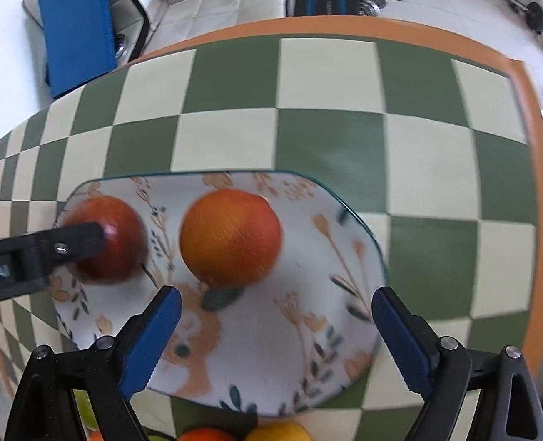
closer to camera (the surface at <242, 50> vs the surface at <370, 390>) = surface at <370, 390>
nearest pick (the surface at <320, 262>, the surface at <151, 244>) = surface at <320, 262>
camera-to-surface at <229, 199> distance (centimetres) = 12
lens-to-surface at <292, 236> distance (centimetres) = 15
